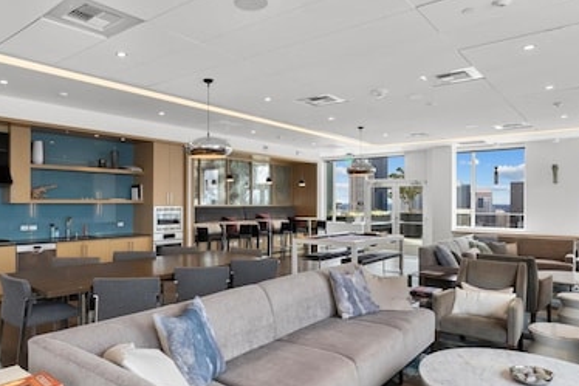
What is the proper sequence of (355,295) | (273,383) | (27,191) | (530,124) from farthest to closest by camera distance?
(530,124), (27,191), (355,295), (273,383)

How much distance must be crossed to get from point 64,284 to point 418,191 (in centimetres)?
959

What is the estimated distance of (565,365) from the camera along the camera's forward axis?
2.94 metres

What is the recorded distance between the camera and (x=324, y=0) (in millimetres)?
3317

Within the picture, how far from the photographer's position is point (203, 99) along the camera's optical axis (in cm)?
643

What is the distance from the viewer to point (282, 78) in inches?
213

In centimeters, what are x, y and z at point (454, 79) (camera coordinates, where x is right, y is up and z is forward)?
(196, 136, 554)

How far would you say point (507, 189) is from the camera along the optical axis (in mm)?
10691

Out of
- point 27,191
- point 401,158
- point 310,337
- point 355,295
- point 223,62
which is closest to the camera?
point 310,337

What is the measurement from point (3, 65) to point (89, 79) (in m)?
0.93

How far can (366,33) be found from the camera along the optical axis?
4008 millimetres

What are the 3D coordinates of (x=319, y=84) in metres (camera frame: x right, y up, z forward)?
(0.36, 1.38, 5.75)

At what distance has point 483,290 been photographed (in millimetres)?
4413

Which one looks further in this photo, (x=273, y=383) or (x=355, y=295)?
(x=355, y=295)

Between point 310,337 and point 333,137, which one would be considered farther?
point 333,137

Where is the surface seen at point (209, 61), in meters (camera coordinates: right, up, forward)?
(-0.85, 1.38, 4.65)

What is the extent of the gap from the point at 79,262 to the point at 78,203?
10.0 ft

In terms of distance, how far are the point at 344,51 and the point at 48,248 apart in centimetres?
500

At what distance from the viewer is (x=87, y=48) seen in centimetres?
416

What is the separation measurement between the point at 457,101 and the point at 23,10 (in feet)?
18.3

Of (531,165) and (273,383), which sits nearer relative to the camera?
(273,383)

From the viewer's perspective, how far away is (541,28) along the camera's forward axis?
396 centimetres

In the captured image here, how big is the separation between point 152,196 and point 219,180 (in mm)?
2883
